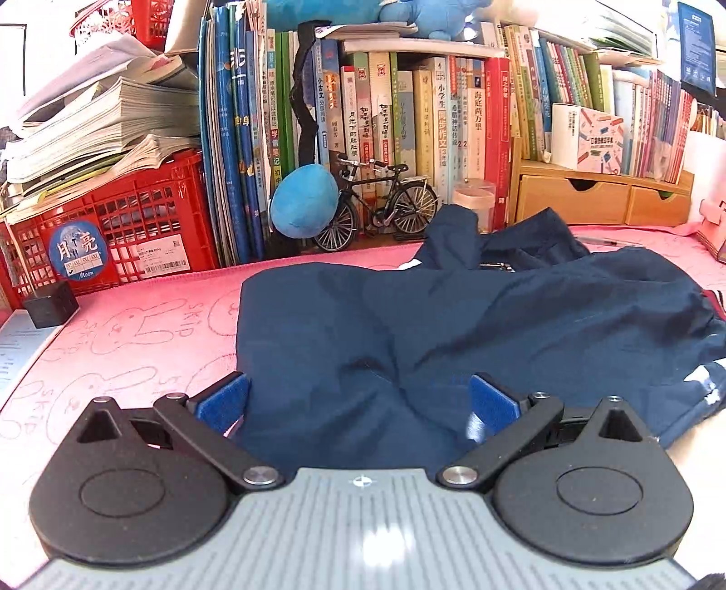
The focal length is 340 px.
In this image, the depth of the pink bunny-print desk mat located at (136, 331) is roughly 26 centimeters.
In this image, the depth of the spot at (301, 243) is roughly 37 centimeters.
In this image, the depth of the spot at (552, 258) is roughly 31 centimeters.
In this image, the depth of the spot at (335, 517) is roughly 5 centimeters.
In this image, the depth of the spot at (150, 161) is roughly 21 centimeters.
In this image, the depth of the spot at (506, 48) is roughly 35 centimeters.
